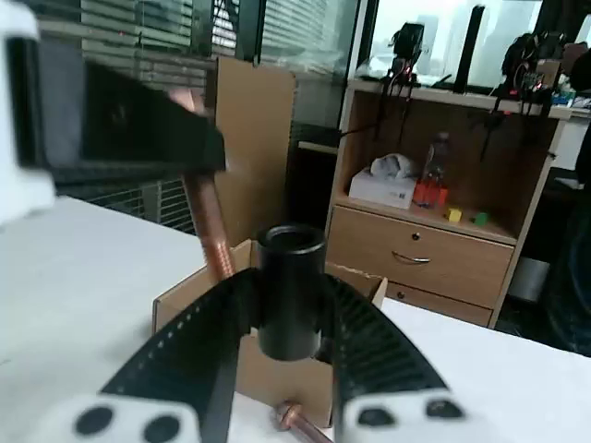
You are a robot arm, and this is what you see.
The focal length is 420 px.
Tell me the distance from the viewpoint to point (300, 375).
11 inches
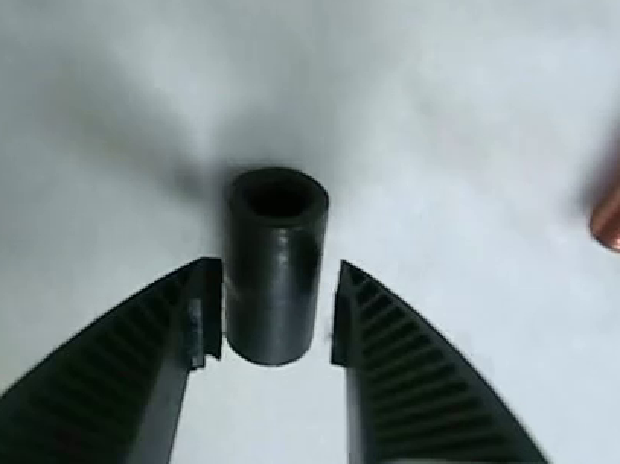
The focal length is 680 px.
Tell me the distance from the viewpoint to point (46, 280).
6 inches
